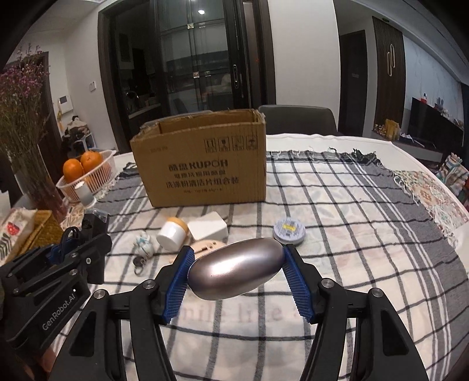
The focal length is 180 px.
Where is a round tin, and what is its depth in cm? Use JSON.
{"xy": [289, 230], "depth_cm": 25.7}
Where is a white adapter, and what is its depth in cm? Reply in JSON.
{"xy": [208, 229], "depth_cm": 26.9}
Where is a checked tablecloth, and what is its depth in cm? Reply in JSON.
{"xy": [366, 223], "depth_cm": 26.8}
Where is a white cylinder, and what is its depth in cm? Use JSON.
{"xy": [171, 233], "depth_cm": 24.8}
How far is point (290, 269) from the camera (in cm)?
9.5
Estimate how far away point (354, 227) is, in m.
0.266
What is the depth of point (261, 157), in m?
0.279
